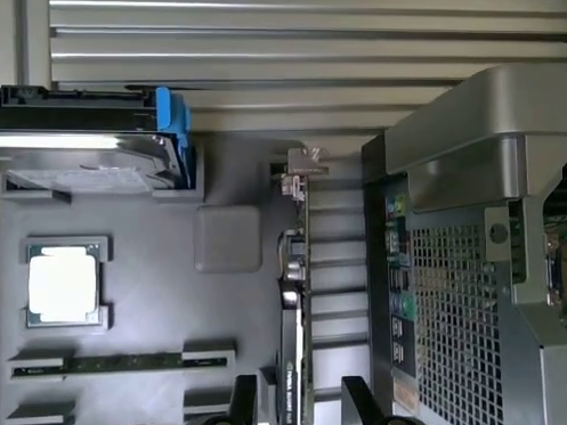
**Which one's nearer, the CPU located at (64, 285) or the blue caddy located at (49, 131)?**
the blue caddy

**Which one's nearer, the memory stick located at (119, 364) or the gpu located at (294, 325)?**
the gpu

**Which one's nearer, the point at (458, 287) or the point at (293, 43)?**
the point at (458, 287)

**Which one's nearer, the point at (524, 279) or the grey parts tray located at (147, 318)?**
the point at (524, 279)

